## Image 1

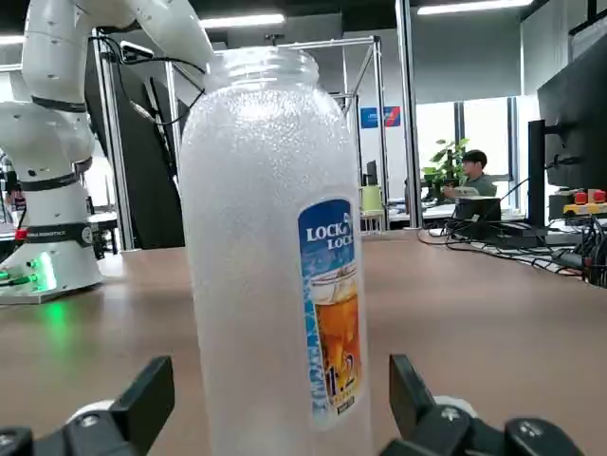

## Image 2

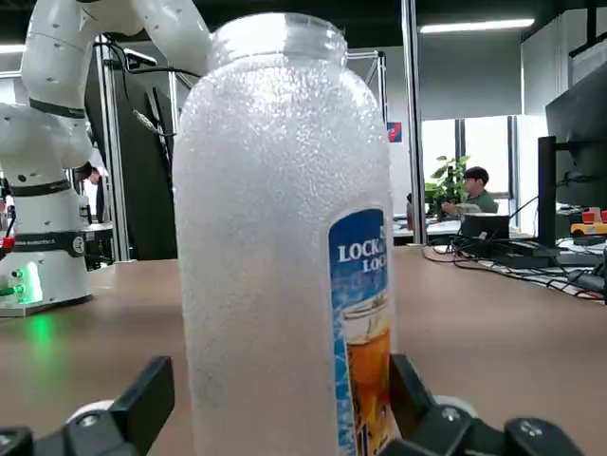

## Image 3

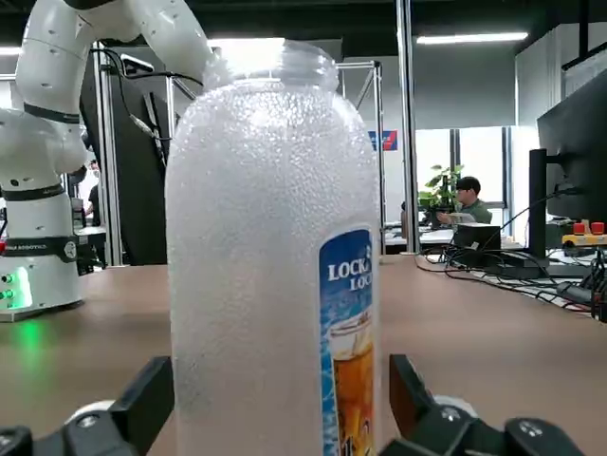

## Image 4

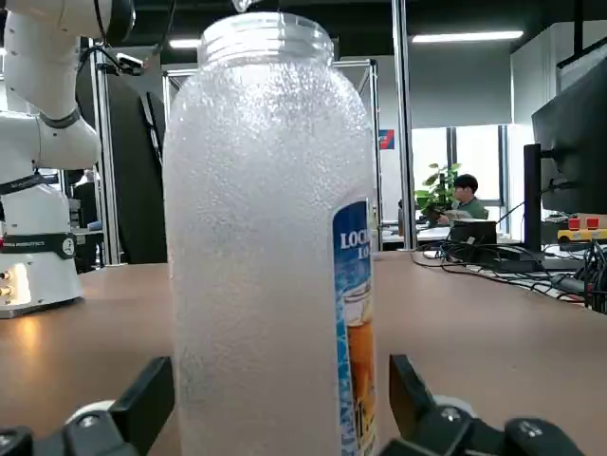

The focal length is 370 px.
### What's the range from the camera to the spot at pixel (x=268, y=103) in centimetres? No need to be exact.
Approx. 13 centimetres

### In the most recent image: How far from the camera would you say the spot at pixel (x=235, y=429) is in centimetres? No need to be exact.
Approx. 13 centimetres

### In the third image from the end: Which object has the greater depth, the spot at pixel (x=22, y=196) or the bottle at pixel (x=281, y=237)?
The spot at pixel (x=22, y=196)

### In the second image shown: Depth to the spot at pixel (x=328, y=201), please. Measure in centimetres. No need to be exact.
Approx. 12 centimetres

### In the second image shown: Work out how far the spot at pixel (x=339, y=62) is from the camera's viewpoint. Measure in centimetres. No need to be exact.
Approx. 13 centimetres

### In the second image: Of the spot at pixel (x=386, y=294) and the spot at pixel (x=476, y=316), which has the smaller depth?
The spot at pixel (x=386, y=294)

